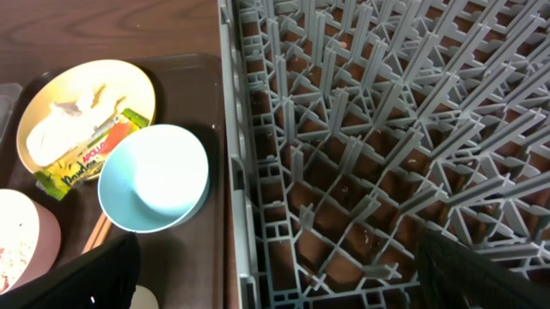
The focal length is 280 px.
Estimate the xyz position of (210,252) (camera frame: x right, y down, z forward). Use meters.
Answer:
(-0.066, 0.107, 0.299)

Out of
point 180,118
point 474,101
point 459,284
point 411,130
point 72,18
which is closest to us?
point 459,284

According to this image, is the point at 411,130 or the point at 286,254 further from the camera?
the point at 286,254

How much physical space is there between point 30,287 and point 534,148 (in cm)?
41.6

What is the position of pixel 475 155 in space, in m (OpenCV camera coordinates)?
(0.226, 0.003, 0.307)

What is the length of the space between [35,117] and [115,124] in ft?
0.39

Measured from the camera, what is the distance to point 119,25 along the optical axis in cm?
45.5

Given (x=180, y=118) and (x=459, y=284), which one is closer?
(x=459, y=284)

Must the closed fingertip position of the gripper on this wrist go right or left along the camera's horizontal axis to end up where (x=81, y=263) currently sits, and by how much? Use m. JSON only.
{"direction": "left", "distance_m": 0.048}

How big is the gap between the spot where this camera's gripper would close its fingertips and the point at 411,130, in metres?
0.20

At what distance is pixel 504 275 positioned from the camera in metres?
0.06

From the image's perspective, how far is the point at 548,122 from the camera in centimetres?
31.3

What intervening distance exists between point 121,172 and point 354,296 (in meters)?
0.28

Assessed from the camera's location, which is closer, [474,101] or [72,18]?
[474,101]

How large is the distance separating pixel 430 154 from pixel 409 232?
0.296 feet

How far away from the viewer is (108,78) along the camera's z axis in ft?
1.30

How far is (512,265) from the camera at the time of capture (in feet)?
0.87

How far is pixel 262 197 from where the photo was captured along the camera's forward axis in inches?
12.24

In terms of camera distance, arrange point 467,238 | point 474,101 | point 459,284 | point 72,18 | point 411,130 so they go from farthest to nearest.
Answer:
point 72,18
point 474,101
point 467,238
point 411,130
point 459,284

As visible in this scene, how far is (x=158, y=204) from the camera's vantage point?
32.4 centimetres

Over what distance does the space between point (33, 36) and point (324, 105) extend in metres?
0.50

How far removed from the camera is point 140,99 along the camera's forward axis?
0.38m

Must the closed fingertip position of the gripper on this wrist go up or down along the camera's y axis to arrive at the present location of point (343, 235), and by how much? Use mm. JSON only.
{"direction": "down", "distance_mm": 51}

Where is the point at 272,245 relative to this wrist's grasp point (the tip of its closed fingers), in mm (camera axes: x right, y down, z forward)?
(1, 61, 194)

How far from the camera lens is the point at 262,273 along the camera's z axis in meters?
0.28

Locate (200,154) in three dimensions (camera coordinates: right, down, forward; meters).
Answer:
(-0.080, 0.002, 0.311)

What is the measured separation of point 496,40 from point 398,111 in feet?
0.54
